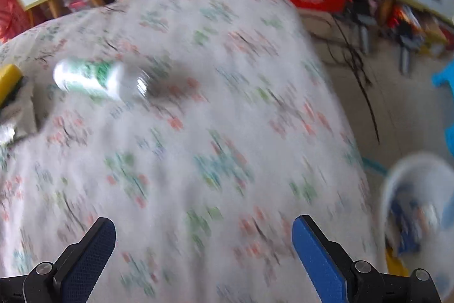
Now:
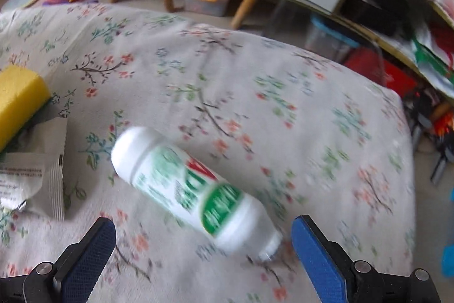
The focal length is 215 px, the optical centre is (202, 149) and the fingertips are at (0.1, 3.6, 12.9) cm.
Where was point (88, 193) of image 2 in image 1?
[50, 112]
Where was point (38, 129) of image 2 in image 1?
[17, 94]
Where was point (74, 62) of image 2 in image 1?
[33, 57]
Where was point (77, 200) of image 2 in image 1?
[43, 118]
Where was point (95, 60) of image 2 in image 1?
[45, 51]
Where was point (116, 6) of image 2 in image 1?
[53, 20]
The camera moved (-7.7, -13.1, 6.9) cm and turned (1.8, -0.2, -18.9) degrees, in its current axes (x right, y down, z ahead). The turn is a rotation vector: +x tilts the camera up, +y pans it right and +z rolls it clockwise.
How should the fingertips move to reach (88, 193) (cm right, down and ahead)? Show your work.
Same point in image 1: (50, 112)
Lens distortion: too large to triangulate
Estimated depth ≈ 14.2 cm
Right of the camera ≈ -8.5 cm
Down from the camera ≈ 3.3 cm
From the fingertips = (right, down, depth) − fingertips = (-8.5, 3.3, 14.2) − (0.1, 3.6, 12.9) = (-8.6, -0.3, 1.3) cm
Between the fingers? no
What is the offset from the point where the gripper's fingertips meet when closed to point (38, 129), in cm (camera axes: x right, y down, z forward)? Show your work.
Same point in image 1: (17, 94)
Lens distortion: too large to triangulate
Estimated depth ≈ 13.6 cm
Right of the camera ≈ -13.3 cm
Down from the camera ≈ -1.6 cm
From the fingertips = (right, down, depth) − fingertips = (-13.3, -1.6, 13.6) − (0.1, 3.6, 12.9) = (-13.4, -5.2, 0.7) cm
Between the fingers? no
